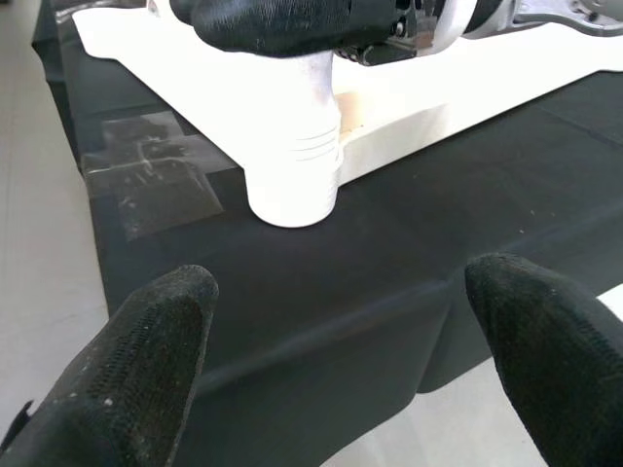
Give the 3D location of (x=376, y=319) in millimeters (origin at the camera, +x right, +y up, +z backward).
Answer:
(28, -41, -188)

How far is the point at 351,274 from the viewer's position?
0.643ft

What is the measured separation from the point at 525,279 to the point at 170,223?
0.18 m

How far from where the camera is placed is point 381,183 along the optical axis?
252mm

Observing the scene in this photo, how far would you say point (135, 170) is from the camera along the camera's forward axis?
0.823ft

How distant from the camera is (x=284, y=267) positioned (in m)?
0.20

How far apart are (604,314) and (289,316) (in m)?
0.13

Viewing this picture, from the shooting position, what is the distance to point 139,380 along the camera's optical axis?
0.06 metres

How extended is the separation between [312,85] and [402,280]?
10.1cm

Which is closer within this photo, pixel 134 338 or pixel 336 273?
pixel 134 338

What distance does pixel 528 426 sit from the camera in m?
0.08

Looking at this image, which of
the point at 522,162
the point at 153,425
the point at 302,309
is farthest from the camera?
the point at 522,162

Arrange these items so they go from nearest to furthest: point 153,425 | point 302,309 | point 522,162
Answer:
point 153,425 → point 302,309 → point 522,162

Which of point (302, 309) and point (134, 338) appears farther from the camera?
point (302, 309)

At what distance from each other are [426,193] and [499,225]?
47 mm

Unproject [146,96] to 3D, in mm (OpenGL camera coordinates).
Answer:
(-144, 116, -334)

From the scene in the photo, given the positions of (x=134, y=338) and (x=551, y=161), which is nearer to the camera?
(x=134, y=338)

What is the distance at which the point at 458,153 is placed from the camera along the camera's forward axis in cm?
28.6

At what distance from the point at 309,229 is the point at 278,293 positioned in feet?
0.15

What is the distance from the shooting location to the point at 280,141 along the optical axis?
18.2cm

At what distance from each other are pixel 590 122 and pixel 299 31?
0.33m

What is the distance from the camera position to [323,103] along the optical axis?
174 millimetres

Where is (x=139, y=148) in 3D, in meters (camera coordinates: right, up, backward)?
(-0.122, 0.059, -0.271)
